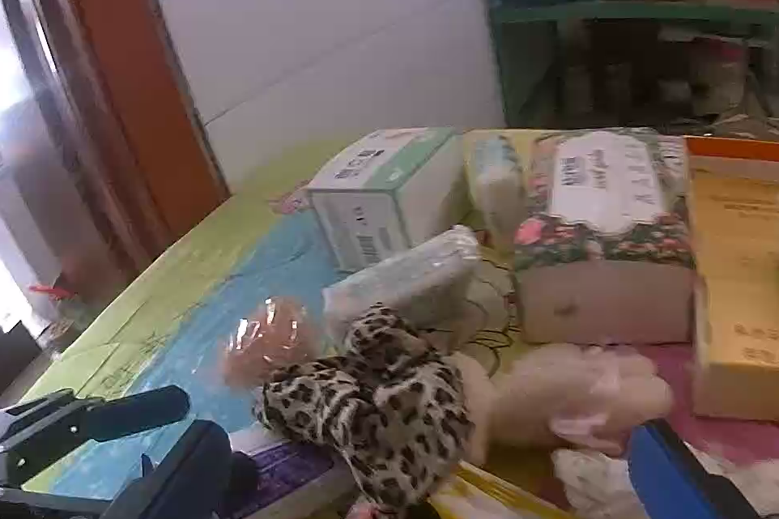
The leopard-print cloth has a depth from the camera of 6.4 inches.
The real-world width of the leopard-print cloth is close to 2.0 inches.
